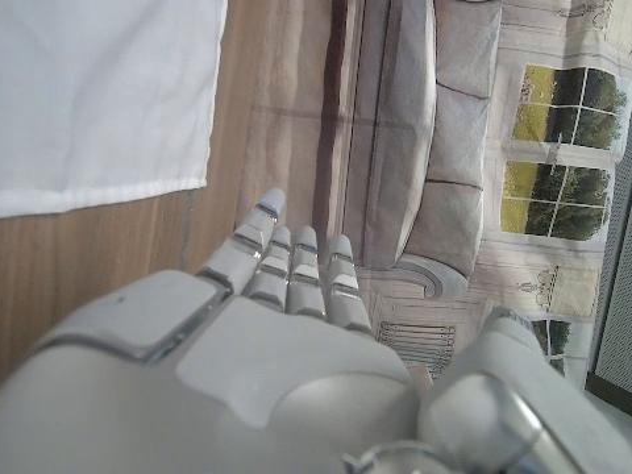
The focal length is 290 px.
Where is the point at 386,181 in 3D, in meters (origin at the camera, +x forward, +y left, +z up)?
(0.636, -0.156, 0.112)

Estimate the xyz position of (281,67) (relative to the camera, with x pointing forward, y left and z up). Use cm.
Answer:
(62.7, 7.0, 32.4)

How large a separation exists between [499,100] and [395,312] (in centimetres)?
50.2

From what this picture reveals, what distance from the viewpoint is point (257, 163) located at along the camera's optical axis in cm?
63.6

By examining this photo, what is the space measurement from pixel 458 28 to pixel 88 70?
700 millimetres

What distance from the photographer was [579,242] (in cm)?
64.7

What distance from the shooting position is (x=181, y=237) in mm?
363

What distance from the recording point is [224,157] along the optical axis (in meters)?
0.491

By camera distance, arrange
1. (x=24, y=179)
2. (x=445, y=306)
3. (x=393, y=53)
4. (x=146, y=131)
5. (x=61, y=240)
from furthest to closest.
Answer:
1. (x=445, y=306)
2. (x=393, y=53)
3. (x=146, y=131)
4. (x=61, y=240)
5. (x=24, y=179)

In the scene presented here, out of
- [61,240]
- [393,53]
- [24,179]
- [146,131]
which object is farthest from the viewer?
[393,53]

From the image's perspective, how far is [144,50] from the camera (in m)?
0.238

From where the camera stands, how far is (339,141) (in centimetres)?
63.3

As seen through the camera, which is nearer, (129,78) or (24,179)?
(24,179)

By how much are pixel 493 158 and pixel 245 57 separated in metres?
0.560

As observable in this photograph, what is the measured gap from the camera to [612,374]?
44.41 inches

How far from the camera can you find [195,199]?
15.51 inches

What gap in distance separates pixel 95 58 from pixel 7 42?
0.052 meters

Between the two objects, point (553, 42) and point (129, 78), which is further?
point (553, 42)

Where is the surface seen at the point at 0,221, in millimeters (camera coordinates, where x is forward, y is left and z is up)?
(149, 148, 6)

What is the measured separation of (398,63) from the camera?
0.601 metres

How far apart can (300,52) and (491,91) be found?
42.9cm

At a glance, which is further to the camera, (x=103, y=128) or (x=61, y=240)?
(x=103, y=128)

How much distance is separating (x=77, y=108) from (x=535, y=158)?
0.791 meters
